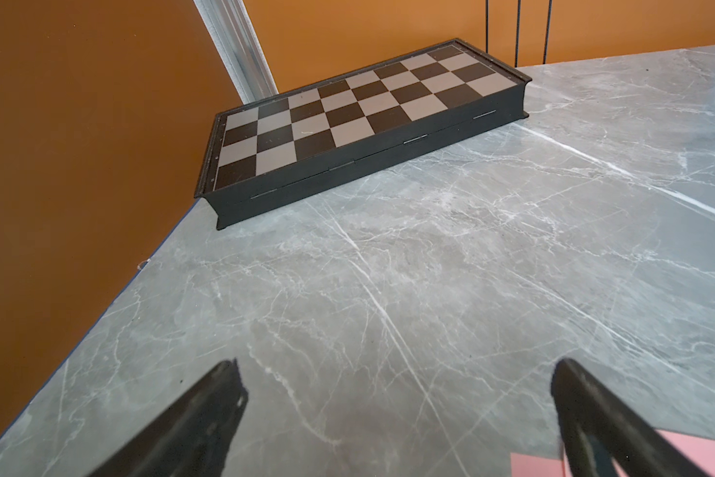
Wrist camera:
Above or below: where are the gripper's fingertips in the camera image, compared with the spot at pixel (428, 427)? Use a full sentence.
The gripper's fingertips appear above the spot at pixel (428, 427) in the camera image.

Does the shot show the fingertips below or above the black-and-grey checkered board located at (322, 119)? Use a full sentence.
The fingertips appear below the black-and-grey checkered board located at (322, 119) in the shot.

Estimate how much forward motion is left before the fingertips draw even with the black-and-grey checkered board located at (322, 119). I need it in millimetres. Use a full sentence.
The fingertips would draw level with the black-and-grey checkered board located at (322, 119) after a forward move of 260 millimetres.

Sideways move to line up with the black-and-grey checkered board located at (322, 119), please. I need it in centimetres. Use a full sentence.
I need to move sideways to line up with the black-and-grey checkered board located at (322, 119), and the move is 7.6 centimetres left.

